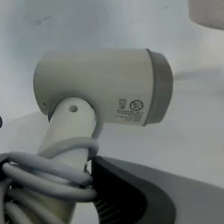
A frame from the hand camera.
A string stretched from the barrel at (104,85) to the spot at (176,69) would measure forty-seven centimetres.
The distance from the camera to the barrel at (104,85) is twelve centimetres.
Of the two, the spot at (145,86) and the spot at (176,69), the one nearest the camera is the spot at (145,86).
The range from the camera to the spot at (39,196) is eight centimetres.
The real-world distance between the spot at (64,91) and the spot at (180,69) is approximately fifty centimetres.
